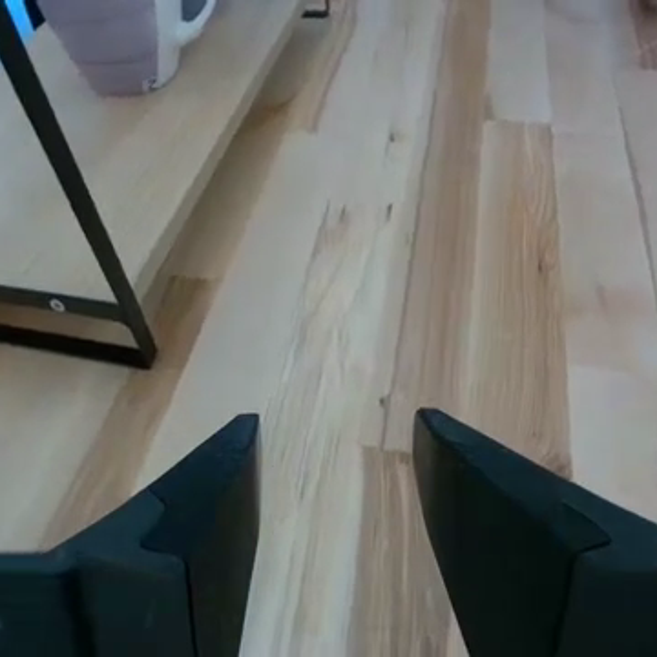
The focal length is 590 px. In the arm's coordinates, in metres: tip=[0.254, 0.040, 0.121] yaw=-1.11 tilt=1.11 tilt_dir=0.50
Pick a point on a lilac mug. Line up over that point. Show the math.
Lilac mug: pixel (125, 37)
Where the gripper would land: (335, 646)
Error right in the picture ≈ -0.102 m
Error up in the picture ≈ 0.295 m
Picture right, in the arm's axes = (cos(yaw), sin(yaw)) = (cos(-1.11), sin(-1.11)) = (0.445, -0.896)
Picture up, in the arm's axes = (-sin(yaw), cos(yaw)) = (0.896, 0.445)
Move = error right · picture right + error up · picture up = -0.102 · (0.445, -0.896) + 0.295 · (0.896, 0.445) = (0.219, 0.223) m
New position = tip + move = (0.254, 0.040) + (0.219, 0.223) = (0.473, 0.263) m
Length of the move = √(0.219² + 0.223²) = 0.313 m
Lined up before the move (within 0.02 m)? 0.313 ≥ 0.02, so no
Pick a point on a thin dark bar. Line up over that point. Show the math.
Thin dark bar: pixel (0, 35)
Where the gripper would land: (335, 646)
Error right in the picture ≈ -0.088 m
Error up in the picture ≈ 0.115 m
Picture right, in the arm's axes = (cos(yaw), sin(yaw)) = (cos(-1.11), sin(-1.11)) = (0.445, -0.896)
Picture up, in the arm's axes = (-sin(yaw), cos(yaw)) = (0.896, 0.445)
Move = error right · picture right + error up · picture up = -0.088 · (0.445, -0.896) + 0.115 · (0.896, 0.445) = (0.064, 0.130) m
New position = tip + move = (0.254, 0.040) + (0.064, 0.130) = (0.318, 0.170) m
Length of the move = √(0.064² + 0.130²) = 0.145 m
Lined up before the move (within 0.02 m)? 0.145 ≥ 0.02, so no
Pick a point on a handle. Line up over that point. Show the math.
Handle: pixel (194, 30)
Where the gripper would land: (335, 646)
Error right in the picture ≈ -0.067 m
Error up in the picture ≈ 0.327 m
Picture right, in the arm's axes = (cos(yaw), sin(yaw)) = (cos(-1.11), sin(-1.11)) = (0.445, -0.896)
Picture up, in the arm's axes = (-sin(yaw), cos(yaw)) = (0.896, 0.445)
Move = error right · picture right + error up · picture up = -0.067 · (0.445, -0.896) + 0.327 · (0.896, 0.445) = (0.263, 0.206) m
New position = tip + move = (0.254, 0.040) + (0.263, 0.206) = (0.517, 0.246) m
Length of the move = √(0.263² + 0.206²) = 0.334 m
Lined up before the move (within 0.02 m)? 0.334 ≥ 0.02, so no
